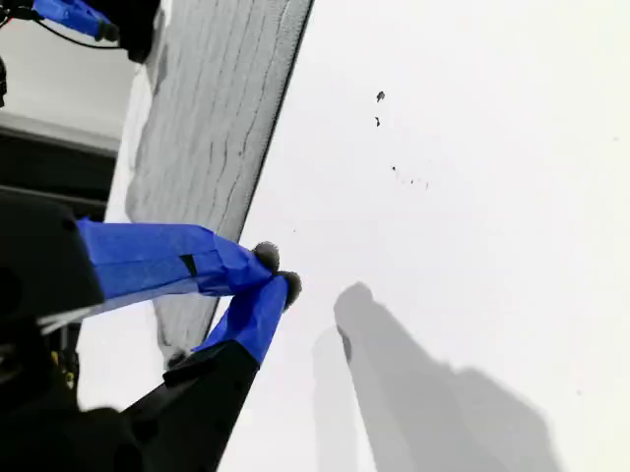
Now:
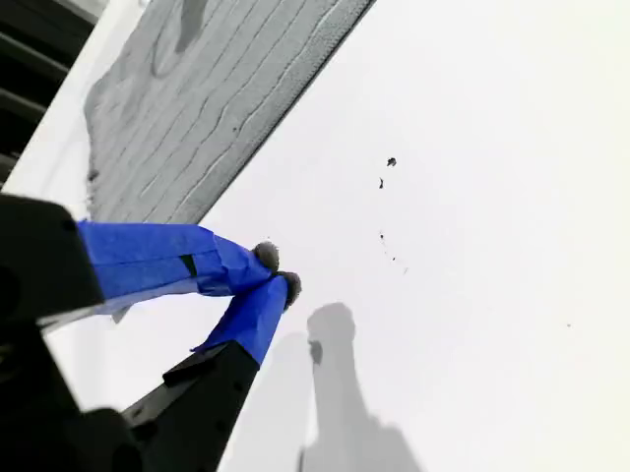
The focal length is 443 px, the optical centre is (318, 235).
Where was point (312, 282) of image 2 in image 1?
[344, 248]
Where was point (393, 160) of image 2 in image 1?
[381, 94]
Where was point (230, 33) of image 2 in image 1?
[216, 80]
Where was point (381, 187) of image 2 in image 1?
[378, 125]
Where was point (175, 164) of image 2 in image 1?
[203, 213]
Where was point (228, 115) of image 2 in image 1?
[232, 145]
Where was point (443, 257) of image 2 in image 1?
[459, 150]
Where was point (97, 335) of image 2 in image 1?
hidden
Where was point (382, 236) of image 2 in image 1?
[394, 168]
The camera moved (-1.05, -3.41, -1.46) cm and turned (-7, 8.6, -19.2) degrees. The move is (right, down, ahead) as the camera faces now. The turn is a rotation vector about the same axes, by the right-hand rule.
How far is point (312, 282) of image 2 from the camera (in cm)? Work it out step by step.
Same point in image 1: (344, 248)
Lens distortion: small
Corrected for the turn = (344, 248) rotated by (7, -8.6, 19.2) degrees = (282, 191)
Shift in y = 191 − 282 = -91 px
Pixels from centre = 191 − 235 = -44 px
Depth = (focal length × move down − pixels from centre × move ahead) ÷ shift = (443 × (-3.41) − (-44) × (-1.46)) ÷ (-91) = (-1510.63 − 64.24) ÷ (-91) = -1574.87 ÷ (-91) = 17.3 cm
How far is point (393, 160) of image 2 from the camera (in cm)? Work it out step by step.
Same point in image 1: (381, 94)
Lens distortion: small
Corrected for the turn = (381, 94) rotated by (7, -8.6, 19.2) degrees = (370, 55)
Shift in y = 55 − 160 = -105 px
Pixels from centre = 55 − 235 = -180 px
Depth = (focal length × move down − pixels from centre × move ahead) ÷ shift = (443 × (-3.41) − (-180) × (-1.46)) ÷ (-105) = (-1510.63 − 262.8) ÷ (-105) = -1773.43 ÷ (-105) = 16.9 cm
